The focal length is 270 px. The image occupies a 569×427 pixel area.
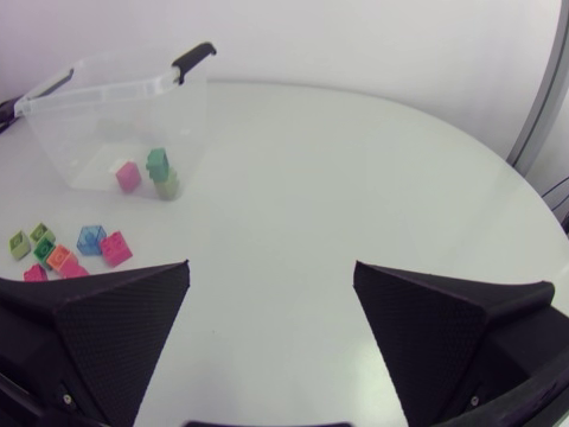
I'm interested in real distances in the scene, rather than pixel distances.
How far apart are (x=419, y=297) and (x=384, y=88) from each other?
0.710 meters

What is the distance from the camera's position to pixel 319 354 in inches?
9.05

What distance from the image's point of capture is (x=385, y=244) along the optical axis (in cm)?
32.0

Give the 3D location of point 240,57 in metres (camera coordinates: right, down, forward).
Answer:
(-0.113, -0.401, 0.606)

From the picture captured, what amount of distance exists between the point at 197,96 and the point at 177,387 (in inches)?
14.05

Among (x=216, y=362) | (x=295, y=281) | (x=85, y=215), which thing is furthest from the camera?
(x=85, y=215)

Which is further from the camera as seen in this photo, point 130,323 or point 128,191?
point 128,191

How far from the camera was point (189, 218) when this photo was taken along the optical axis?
331 millimetres

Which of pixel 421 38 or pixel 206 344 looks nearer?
pixel 206 344

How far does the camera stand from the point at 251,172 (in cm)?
39.7

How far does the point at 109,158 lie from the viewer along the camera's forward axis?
0.297 metres

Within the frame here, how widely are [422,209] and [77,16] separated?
1.027 m

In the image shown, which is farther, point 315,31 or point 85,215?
point 315,31

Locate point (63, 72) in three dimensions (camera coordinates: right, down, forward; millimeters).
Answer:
(-380, -237, 298)

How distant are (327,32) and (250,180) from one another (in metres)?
0.446

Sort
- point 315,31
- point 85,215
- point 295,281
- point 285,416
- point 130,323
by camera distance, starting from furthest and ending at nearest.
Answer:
point 315,31
point 85,215
point 295,281
point 285,416
point 130,323

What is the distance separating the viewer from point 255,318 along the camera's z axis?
0.826 feet

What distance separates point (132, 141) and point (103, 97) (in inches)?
2.83

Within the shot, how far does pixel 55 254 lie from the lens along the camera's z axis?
0.815 ft

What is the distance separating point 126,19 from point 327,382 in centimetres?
88.9

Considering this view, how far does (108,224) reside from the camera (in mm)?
313

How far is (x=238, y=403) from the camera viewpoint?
0.192 meters

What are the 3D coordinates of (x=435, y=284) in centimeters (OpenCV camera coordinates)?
(3.9, 1.9, 6.0)
